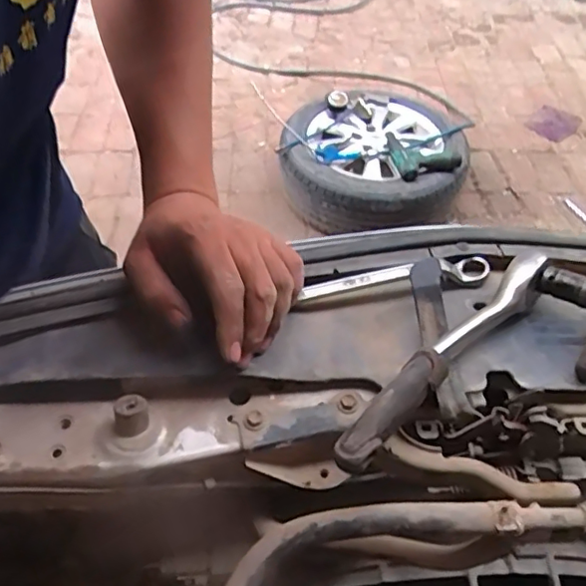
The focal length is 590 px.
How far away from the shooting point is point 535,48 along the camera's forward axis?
2.219 m

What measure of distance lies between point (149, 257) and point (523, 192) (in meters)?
1.682

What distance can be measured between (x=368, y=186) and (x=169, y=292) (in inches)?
50.19

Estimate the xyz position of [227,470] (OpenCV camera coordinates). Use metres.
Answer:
(-0.045, 0.121, 0.402)

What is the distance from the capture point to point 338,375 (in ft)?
1.395

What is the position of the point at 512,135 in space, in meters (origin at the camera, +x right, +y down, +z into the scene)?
(0.756, -0.543, 2.028)

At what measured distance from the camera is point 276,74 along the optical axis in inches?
90.12

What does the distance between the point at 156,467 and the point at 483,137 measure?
1810 millimetres

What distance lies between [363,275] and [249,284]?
11.2 cm

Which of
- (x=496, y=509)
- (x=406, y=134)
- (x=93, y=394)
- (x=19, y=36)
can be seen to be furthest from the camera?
(x=406, y=134)

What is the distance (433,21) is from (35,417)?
246.5cm

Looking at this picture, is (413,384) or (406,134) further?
(406,134)

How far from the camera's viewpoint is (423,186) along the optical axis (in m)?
1.660

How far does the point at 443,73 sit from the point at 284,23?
27.53 inches

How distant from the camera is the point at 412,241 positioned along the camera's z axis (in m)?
0.496

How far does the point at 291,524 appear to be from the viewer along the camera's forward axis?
1.290 ft

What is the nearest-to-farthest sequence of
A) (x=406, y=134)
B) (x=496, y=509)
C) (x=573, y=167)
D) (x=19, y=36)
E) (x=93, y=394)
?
1. (x=19, y=36)
2. (x=496, y=509)
3. (x=93, y=394)
4. (x=406, y=134)
5. (x=573, y=167)

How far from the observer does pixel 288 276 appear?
1.377 feet

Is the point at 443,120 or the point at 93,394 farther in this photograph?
the point at 443,120

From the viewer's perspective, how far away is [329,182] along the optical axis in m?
1.641

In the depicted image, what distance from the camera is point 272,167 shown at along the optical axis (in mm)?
2030

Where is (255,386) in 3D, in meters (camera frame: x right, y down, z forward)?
(-0.027, 0.068, 0.432)

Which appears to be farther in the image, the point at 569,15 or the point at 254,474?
the point at 569,15
